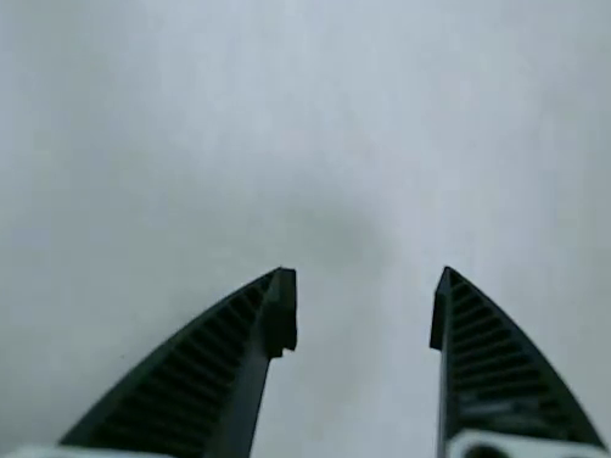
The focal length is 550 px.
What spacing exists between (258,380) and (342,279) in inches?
2.03

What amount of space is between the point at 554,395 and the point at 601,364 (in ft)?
0.231

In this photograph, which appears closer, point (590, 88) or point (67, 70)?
point (590, 88)

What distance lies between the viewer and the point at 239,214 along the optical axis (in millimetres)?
160

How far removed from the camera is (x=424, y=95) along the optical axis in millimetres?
153

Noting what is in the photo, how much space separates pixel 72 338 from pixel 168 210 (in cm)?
4.7

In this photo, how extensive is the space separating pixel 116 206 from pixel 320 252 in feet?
0.206

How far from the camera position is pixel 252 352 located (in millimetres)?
105

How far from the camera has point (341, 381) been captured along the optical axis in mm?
154

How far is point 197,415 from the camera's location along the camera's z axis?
0.297ft

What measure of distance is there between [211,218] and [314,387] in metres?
0.056

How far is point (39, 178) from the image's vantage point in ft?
0.556

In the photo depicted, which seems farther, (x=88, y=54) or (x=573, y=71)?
(x=88, y=54)

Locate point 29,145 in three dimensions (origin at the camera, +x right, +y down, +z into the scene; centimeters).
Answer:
(-8.4, -2.5, 17.0)

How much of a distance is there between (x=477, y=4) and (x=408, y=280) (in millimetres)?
80

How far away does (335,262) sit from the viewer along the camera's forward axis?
15.5 cm

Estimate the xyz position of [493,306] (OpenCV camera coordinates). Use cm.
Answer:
(3.7, 1.5, 10.8)

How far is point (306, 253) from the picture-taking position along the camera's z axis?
157 mm

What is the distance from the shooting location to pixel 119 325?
16.5cm

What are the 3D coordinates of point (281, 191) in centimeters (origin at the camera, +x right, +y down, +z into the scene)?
(-0.7, -1.1, 15.8)
